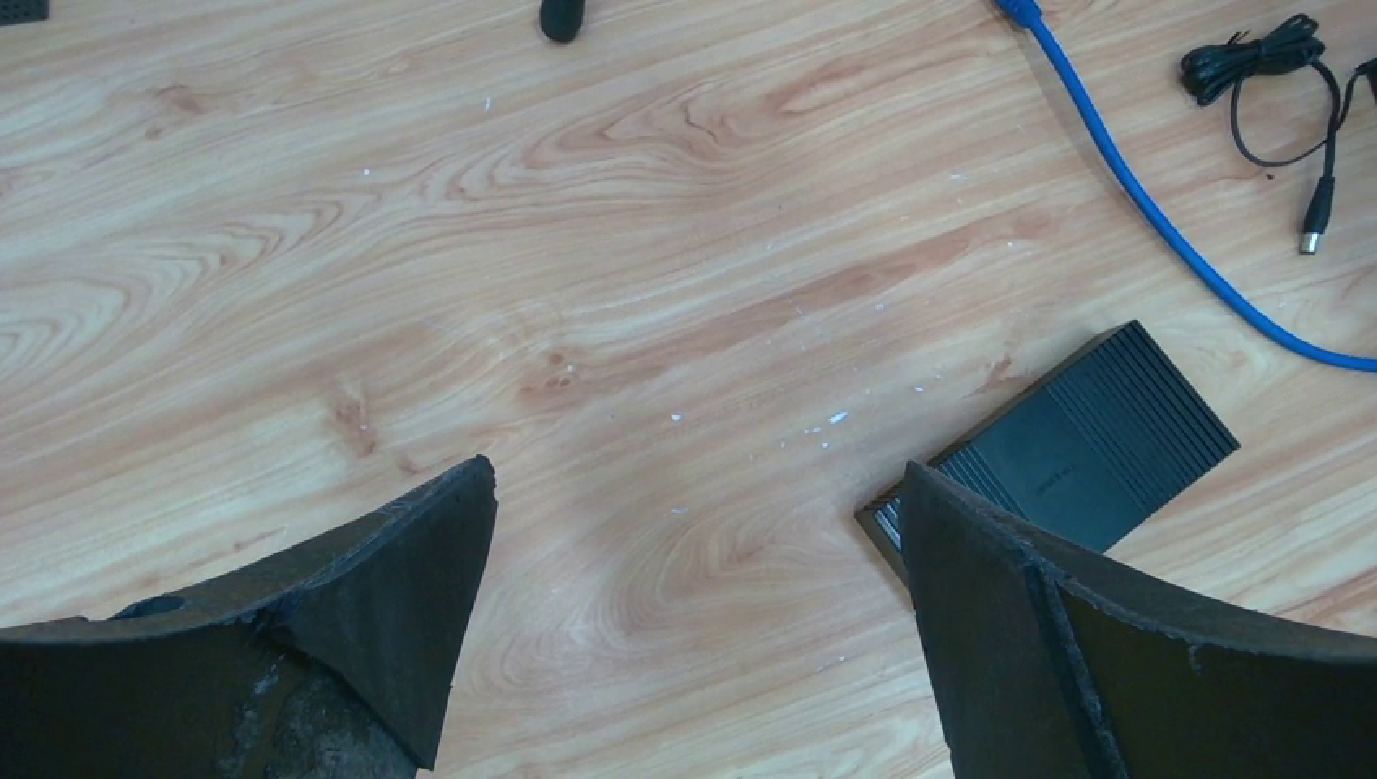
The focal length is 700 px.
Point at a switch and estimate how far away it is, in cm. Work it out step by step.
Pixel: (1072, 447)
Edges: (1031, 386), (1137, 523)
Size in the image = sqrt((1137 - 1031)^2 + (523 - 386)^2) = 173 px
True size: about 6.7 cm
Depth = focal length * true size / size in the image = 700 * 6.7 / 173 = 27.1 cm
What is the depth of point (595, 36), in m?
0.34
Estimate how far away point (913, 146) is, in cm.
32.9
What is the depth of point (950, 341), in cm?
31.2
